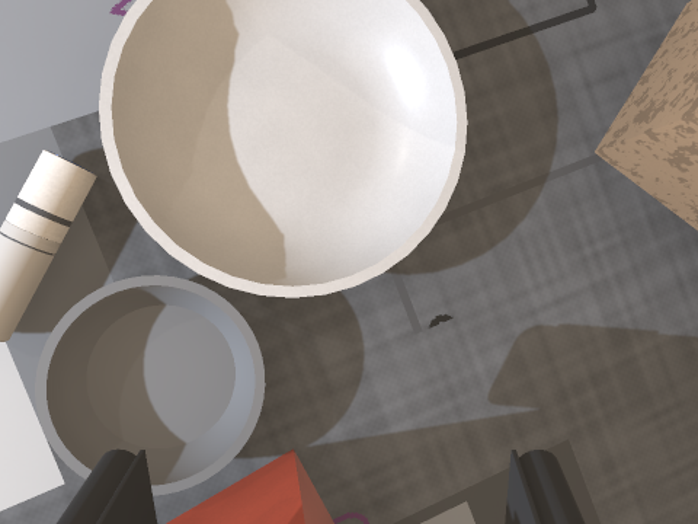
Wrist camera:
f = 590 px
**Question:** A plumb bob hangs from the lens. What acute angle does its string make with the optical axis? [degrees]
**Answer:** Around 8°.

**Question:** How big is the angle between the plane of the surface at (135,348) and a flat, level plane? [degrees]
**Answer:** Around 0°.

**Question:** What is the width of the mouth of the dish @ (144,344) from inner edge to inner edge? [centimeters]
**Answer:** Around 5.1 centimetres.

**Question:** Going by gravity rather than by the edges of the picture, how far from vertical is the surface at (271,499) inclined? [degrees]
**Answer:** Around 0°.

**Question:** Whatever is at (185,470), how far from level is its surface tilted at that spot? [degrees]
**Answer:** Around 72°.

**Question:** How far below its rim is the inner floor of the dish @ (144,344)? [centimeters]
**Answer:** Around 1.3 centimetres.

